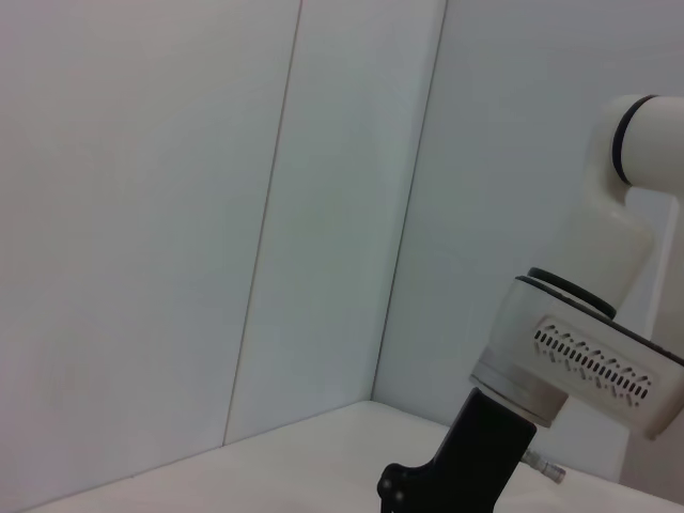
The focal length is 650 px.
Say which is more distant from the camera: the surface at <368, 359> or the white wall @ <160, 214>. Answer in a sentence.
Of the surface at <368, 359> and the white wall @ <160, 214>, the one sitting further away is the surface at <368, 359>.
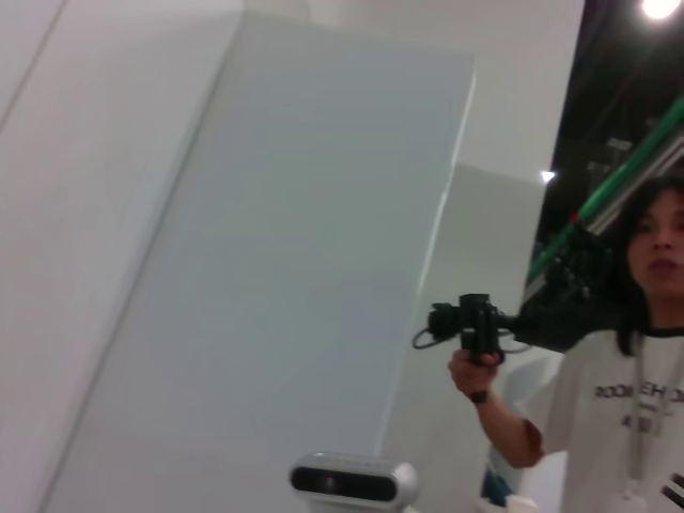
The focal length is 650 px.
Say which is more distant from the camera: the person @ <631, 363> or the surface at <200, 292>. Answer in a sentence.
Of the person @ <631, 363> and the surface at <200, 292>, the one sitting further away is the person @ <631, 363>.
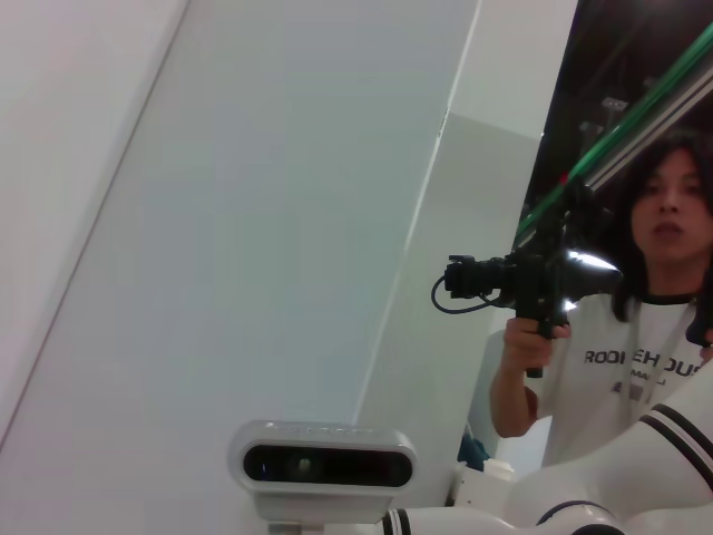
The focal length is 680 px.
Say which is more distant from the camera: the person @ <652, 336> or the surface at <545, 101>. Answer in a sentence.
Of the person @ <652, 336> and the surface at <545, 101>, the one sitting further away is the surface at <545, 101>.
